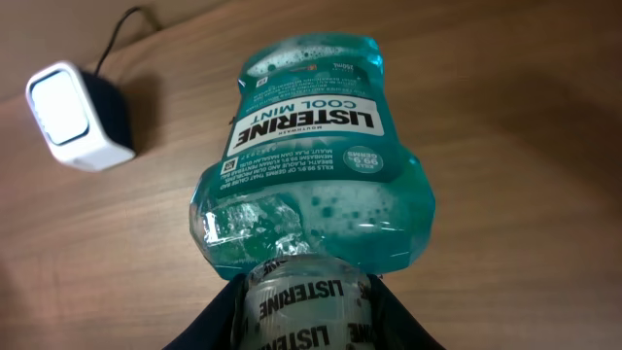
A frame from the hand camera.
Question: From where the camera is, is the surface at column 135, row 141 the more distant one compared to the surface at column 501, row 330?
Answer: Yes.

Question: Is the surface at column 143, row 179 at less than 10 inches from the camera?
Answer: No.

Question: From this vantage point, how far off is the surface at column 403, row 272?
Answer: About 12.3 inches.

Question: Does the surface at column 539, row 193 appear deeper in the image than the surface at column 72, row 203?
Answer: No.

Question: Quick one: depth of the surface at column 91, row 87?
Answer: About 15.3 inches.

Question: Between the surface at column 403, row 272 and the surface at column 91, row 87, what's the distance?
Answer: About 16.8 inches.

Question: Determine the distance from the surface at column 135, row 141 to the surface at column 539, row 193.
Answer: About 19.0 inches.

